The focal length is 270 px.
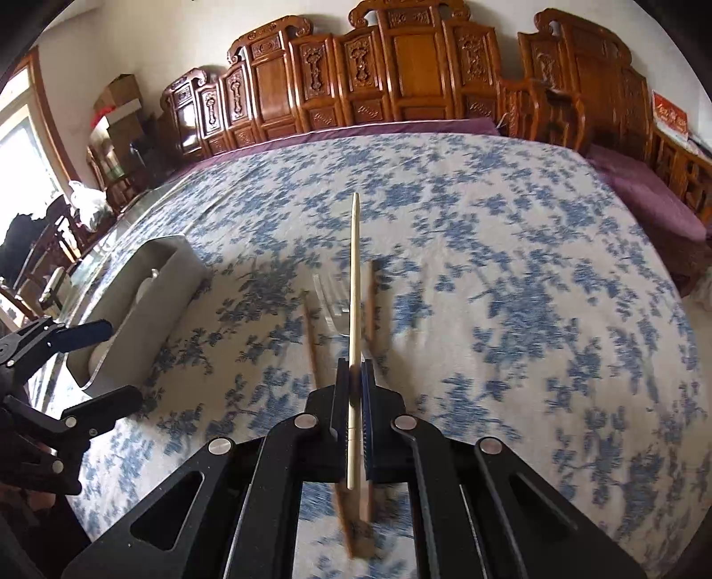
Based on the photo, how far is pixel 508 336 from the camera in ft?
0.563

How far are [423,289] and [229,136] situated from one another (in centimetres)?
157.1

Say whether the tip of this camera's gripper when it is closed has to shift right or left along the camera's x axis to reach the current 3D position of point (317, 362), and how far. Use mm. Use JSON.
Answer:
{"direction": "left", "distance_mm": 28}

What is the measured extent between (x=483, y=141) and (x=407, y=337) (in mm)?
449

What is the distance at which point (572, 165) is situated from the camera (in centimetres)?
32.7

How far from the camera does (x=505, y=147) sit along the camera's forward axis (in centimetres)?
39.1

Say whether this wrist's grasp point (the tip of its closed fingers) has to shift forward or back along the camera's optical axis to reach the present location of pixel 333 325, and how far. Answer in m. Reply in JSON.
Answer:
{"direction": "forward", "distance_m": 0.079}

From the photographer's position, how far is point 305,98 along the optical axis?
1012 mm

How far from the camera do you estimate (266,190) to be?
16.33 inches

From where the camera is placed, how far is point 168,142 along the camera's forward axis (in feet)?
4.448

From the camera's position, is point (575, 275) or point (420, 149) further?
point (420, 149)

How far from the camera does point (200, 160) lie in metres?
1.380

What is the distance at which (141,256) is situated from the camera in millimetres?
288

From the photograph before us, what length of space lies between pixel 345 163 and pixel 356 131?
2.165 feet

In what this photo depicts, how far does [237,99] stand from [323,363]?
5.143 ft

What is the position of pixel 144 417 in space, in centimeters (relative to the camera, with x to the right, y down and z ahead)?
(-19.2, 10.7, 17.9)

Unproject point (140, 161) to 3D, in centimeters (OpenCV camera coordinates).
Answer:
(-138.5, -89.8, 119.4)

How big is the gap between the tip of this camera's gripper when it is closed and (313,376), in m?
0.062

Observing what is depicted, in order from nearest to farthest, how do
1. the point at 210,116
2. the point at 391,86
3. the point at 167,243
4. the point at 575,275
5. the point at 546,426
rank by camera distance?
the point at 546,426 → the point at 575,275 → the point at 167,243 → the point at 391,86 → the point at 210,116

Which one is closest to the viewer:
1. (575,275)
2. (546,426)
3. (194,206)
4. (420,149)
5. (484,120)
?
(546,426)

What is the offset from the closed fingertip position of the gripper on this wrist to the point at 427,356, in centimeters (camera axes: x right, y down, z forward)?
(4.8, 0.1, 4.7)

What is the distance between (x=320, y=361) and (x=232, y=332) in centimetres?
9.3

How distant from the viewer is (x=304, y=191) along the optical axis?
379mm

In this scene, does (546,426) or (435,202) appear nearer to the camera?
(546,426)

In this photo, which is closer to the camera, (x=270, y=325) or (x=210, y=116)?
(x=270, y=325)

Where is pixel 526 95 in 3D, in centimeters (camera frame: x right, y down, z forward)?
(46.1, -54.8, 46.6)

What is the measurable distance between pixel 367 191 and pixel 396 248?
0.421 ft
